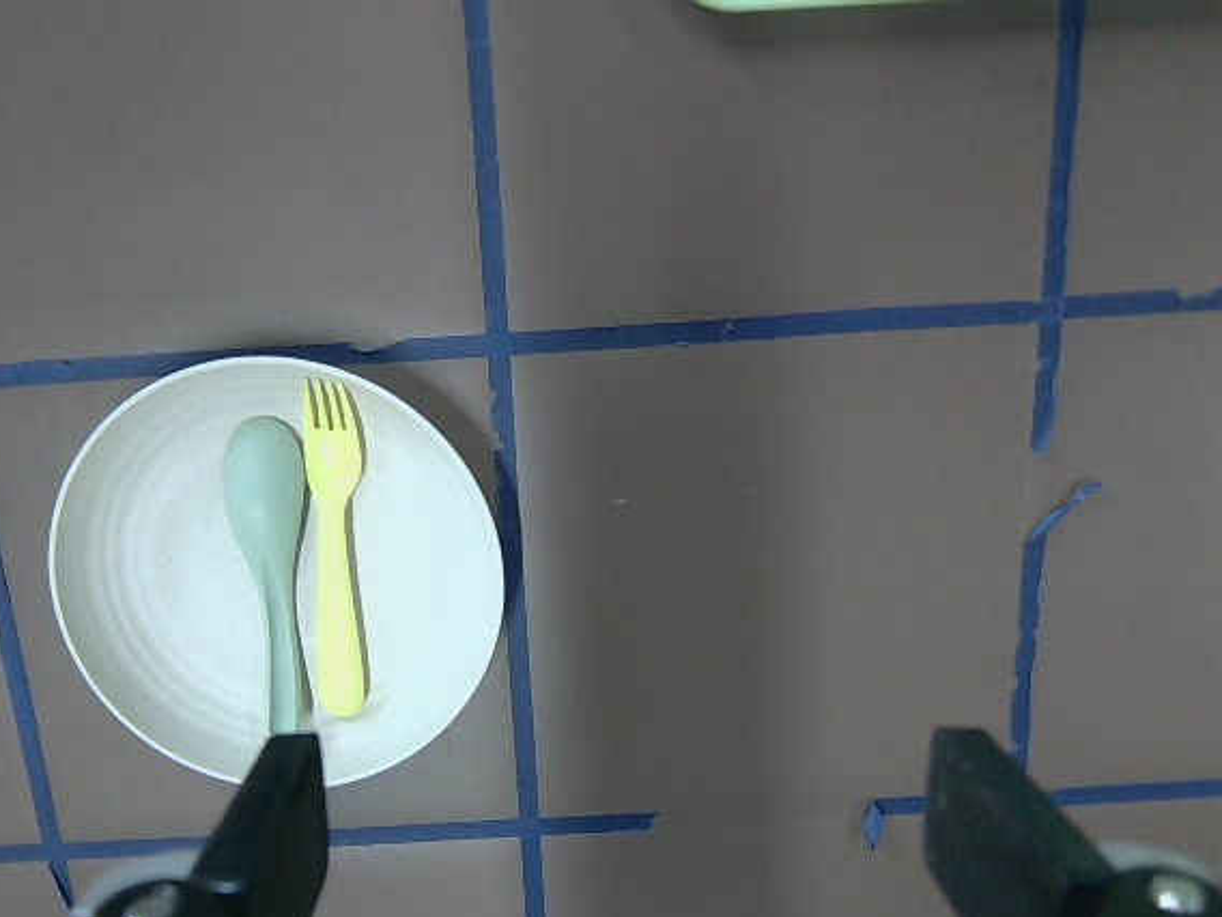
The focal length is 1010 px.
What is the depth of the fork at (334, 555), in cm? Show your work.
Physical span ≈ 15.6 cm
Edge pixels: (332, 381), (336, 715)
Apparent span = sqrt((336 - 332)^2 + (715 - 381)^2) = 334 px
Depth = focal length * physical span / apparent span = 1010 * 15.6 / 334 = 47.2 cm
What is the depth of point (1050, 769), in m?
0.48
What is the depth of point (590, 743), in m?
0.48
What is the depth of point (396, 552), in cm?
46.0
